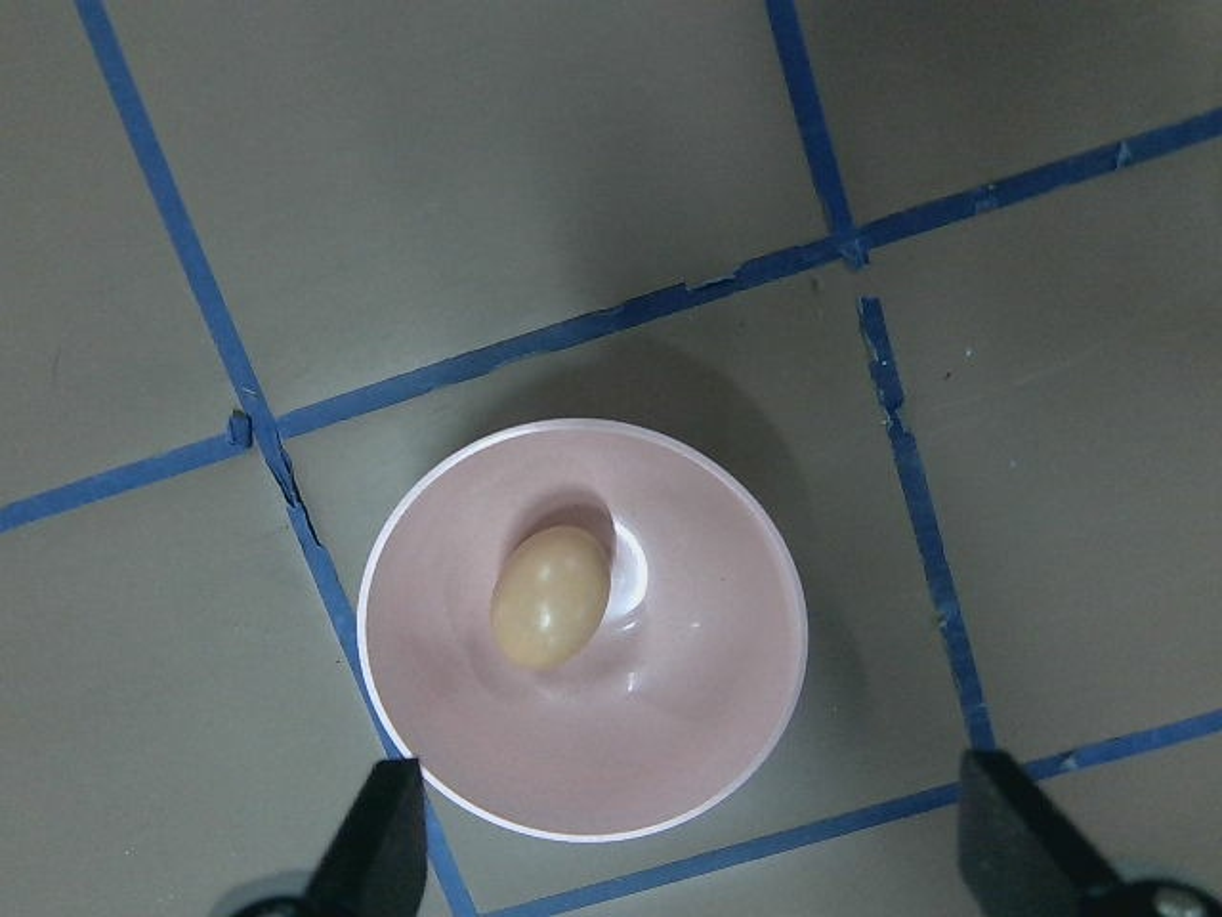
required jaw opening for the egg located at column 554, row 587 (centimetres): 4
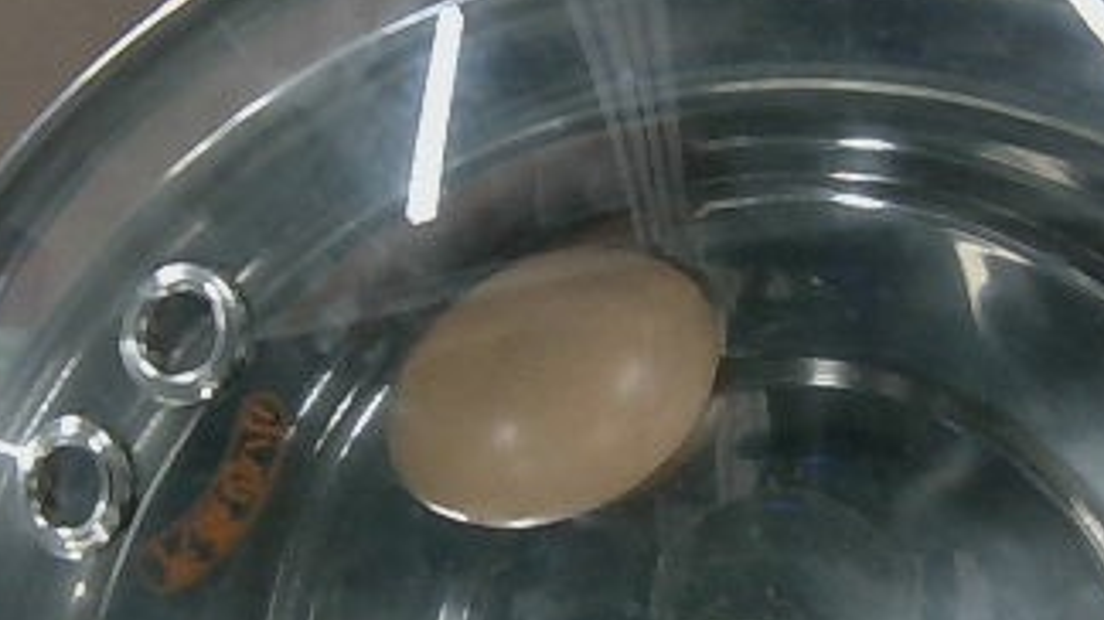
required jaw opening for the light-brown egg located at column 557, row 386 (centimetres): 5
